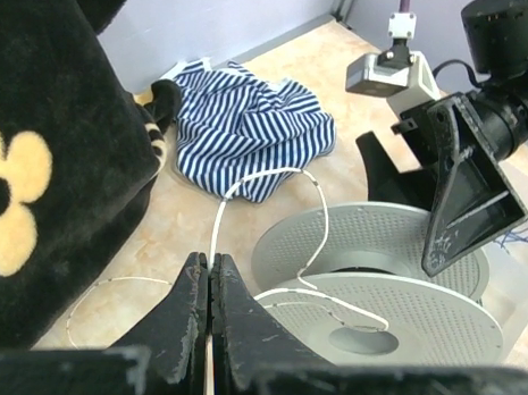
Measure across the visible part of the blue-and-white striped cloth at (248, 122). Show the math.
True span ≈ 20.0 cm
Endpoints: (177, 132), (324, 112)
Span in the image = √((324 − 177)² + (132 − 112)²) = 148 px
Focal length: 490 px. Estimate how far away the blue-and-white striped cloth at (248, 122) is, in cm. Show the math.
Depth = focal length × true span / span in the image = 490 × 20.0 / 148 = 66.2 cm
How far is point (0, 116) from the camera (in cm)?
31.7
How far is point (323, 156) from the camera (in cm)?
66.8
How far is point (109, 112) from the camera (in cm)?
40.5
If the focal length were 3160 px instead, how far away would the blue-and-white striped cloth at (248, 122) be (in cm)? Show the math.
Depth = focal length × true span / span in the image = 3160 × 20.0 / 148 = 427.0 cm
